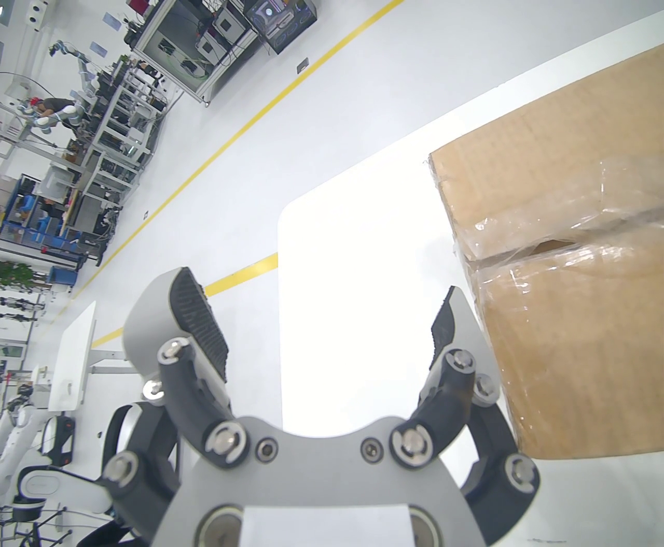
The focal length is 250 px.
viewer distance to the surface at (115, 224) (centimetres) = 409.2
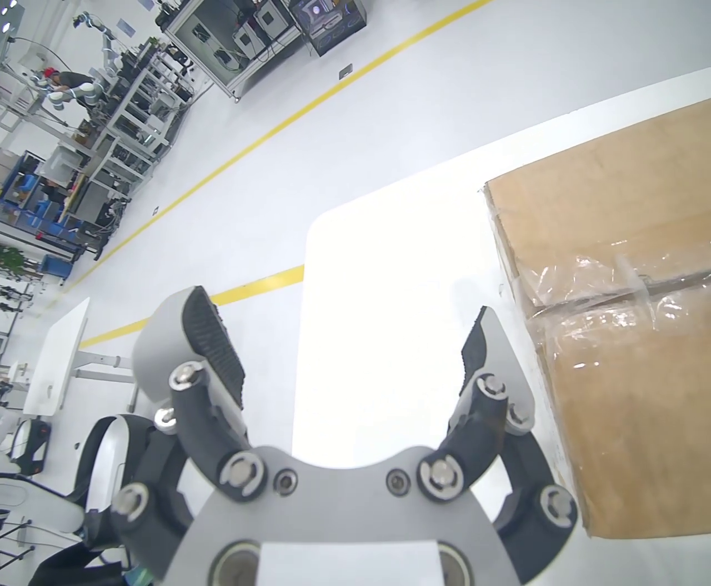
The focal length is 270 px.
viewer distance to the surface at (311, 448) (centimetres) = 39.7
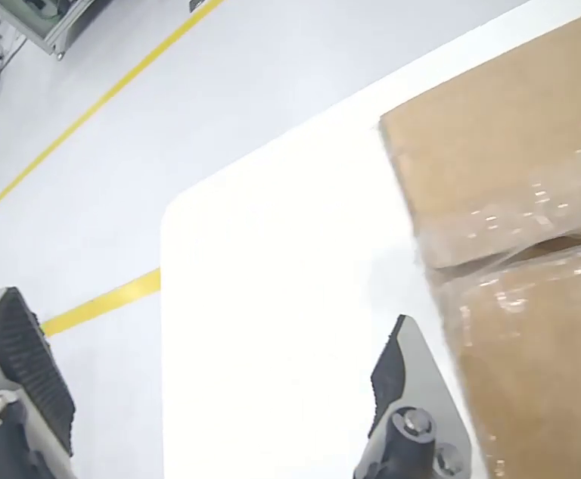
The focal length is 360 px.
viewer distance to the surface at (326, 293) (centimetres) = 40.1
